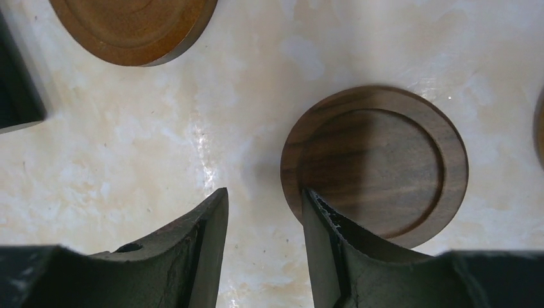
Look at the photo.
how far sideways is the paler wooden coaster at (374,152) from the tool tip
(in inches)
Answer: right 2.1
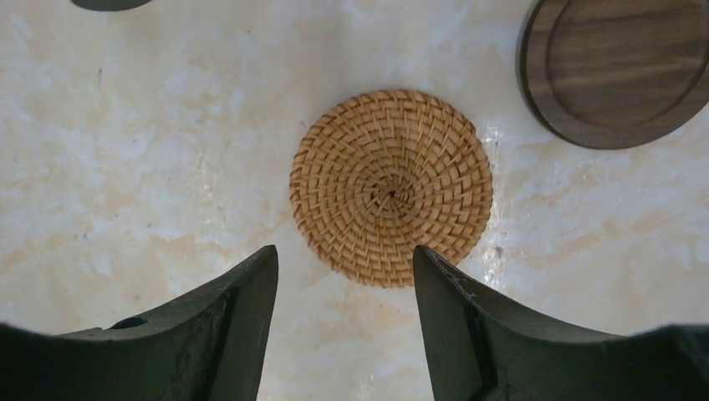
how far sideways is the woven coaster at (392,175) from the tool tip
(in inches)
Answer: right 1.0
